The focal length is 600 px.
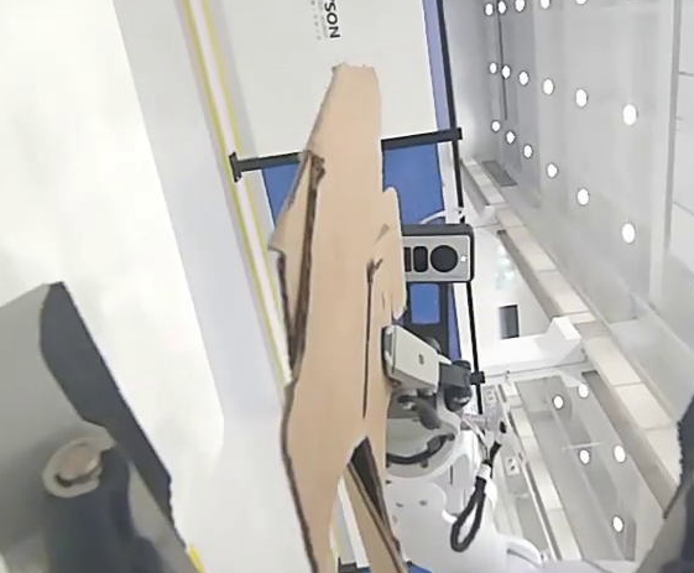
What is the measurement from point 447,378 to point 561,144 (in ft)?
25.615

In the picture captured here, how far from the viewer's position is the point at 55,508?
7.7cm

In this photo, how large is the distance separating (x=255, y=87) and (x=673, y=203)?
174.82 inches

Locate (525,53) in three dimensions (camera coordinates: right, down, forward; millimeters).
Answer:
(2251, -2958, 7346)

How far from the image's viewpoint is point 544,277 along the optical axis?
7.157 metres

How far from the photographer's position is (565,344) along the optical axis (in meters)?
6.641

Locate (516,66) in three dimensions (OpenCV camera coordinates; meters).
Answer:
(2.163, -2.826, 7.432)

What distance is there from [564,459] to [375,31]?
5224 mm

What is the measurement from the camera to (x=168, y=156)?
7.549ft

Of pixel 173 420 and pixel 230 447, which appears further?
pixel 230 447

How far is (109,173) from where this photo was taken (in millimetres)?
504

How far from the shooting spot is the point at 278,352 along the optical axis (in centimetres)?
356.5

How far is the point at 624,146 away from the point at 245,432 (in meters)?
5.357

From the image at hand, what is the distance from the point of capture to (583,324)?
670.0 cm

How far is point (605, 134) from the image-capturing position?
6.436 m

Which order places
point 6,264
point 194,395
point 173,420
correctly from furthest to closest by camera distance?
point 194,395 > point 173,420 > point 6,264

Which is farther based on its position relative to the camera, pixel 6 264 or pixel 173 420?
pixel 173 420

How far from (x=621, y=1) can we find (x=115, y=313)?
6.807m

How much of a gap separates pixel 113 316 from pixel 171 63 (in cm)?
226.2

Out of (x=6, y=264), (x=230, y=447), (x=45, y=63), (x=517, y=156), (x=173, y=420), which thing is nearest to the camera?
(x=6, y=264)

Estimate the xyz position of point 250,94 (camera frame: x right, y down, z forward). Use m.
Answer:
(-0.467, -0.935, 2.978)

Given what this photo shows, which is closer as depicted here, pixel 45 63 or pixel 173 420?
pixel 45 63

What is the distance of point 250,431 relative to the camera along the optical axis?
2.771 m
